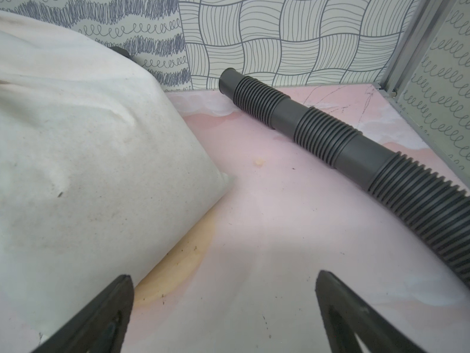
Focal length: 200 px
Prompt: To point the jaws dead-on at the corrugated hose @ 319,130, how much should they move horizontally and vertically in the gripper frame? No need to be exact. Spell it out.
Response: right: eleven centimetres, then up: two centimetres

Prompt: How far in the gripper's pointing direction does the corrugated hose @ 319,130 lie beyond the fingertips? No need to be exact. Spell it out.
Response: sixteen centimetres

